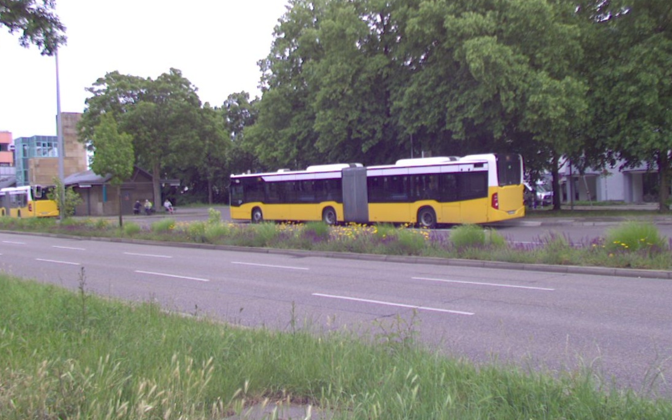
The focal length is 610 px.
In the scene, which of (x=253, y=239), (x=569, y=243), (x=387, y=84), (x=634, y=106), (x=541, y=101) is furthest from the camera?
(x=387, y=84)

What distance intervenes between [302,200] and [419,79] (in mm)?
8750

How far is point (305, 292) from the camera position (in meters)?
10.4

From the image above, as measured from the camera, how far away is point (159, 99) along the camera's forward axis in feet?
190

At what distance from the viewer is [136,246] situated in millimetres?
25299

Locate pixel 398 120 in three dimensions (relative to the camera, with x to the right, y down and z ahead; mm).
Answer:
(3249, -4621, 32314)

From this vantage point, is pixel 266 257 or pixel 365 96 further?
pixel 365 96

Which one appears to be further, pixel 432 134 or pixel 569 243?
pixel 432 134

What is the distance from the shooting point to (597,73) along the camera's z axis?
2817 cm

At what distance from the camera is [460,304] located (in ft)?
30.2

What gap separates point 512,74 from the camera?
25.9 meters

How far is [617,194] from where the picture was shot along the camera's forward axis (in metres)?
56.1

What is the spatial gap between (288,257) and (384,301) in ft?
32.7

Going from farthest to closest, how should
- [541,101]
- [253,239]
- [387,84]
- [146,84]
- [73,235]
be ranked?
[146,84] > [387,84] > [73,235] > [541,101] > [253,239]

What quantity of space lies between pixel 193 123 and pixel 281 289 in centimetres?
4163

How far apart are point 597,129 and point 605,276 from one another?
1762 centimetres

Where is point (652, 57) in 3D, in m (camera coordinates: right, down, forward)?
(13.53, -6.36, 26.49)

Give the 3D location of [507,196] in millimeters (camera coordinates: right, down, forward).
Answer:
(7021, -530, 25175)

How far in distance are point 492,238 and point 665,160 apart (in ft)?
59.2

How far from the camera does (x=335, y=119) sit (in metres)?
33.7

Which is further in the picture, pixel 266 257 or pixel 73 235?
pixel 73 235

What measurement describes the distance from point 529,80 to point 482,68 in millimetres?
2779

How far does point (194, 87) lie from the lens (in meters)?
57.1
